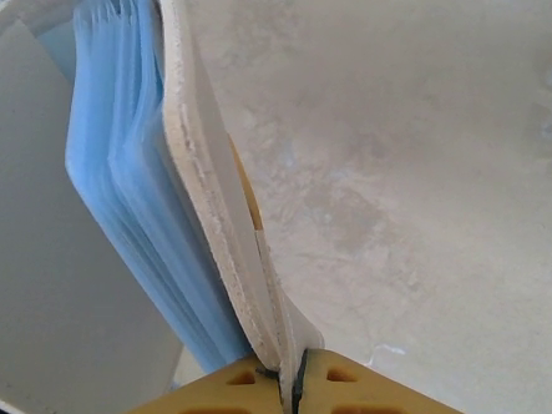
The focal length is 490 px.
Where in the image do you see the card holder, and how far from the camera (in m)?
[192,140], 0.064 m

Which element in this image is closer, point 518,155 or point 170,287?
point 170,287

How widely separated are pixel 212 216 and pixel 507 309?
24.9 centimetres

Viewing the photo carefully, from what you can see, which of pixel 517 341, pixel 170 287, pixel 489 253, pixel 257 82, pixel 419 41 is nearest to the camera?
pixel 170 287

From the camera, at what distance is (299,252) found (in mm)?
374

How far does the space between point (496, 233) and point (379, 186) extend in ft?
0.28

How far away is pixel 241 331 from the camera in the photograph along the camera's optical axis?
0.285ft

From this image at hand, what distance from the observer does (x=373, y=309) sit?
1.058ft

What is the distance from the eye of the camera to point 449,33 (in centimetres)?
33.3

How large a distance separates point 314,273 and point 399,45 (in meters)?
0.18

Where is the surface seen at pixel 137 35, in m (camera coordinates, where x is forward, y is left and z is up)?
(0.085, 0.024, 0.030)

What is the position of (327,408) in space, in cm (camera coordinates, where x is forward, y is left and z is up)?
(7.0, -0.7, -2.9)

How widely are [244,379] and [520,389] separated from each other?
0.758ft

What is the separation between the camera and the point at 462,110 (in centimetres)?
31.3

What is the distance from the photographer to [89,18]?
90 millimetres

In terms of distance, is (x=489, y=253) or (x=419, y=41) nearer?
(x=489, y=253)

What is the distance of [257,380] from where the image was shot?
0.08m

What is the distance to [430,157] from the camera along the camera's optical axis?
321mm
